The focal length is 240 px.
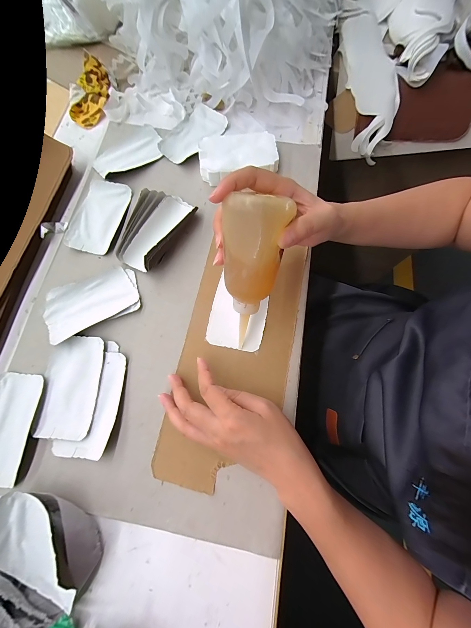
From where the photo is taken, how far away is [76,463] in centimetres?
26.2

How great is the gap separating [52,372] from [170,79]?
511mm

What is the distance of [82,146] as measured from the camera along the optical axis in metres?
0.39

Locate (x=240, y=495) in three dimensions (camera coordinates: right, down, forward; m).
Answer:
(0.005, 0.196, 0.255)

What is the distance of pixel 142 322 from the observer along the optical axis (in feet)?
1.03

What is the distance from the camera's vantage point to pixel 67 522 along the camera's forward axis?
236 millimetres

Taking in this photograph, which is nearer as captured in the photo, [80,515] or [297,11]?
[80,515]

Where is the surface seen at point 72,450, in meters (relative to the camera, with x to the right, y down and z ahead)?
(-0.184, 0.154, 0.268)

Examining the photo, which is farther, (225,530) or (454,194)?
(454,194)

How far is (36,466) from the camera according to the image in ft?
0.86

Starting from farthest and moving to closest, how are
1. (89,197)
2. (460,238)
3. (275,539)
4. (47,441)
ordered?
(89,197) → (460,238) → (47,441) → (275,539)

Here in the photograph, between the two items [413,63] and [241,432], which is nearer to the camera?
[241,432]

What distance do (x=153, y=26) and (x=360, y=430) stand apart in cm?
66.7

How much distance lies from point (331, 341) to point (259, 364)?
176mm

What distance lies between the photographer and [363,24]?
48.7cm

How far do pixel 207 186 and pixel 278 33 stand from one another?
261 millimetres

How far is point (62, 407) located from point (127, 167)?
35.2 centimetres

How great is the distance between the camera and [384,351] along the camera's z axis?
339 mm

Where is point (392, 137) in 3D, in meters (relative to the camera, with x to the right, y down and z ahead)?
(0.311, -0.350, 0.469)

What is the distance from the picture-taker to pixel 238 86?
1.253ft

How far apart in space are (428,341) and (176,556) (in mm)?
345

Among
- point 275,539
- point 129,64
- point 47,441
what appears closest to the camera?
point 275,539

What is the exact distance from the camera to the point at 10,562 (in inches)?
9.26
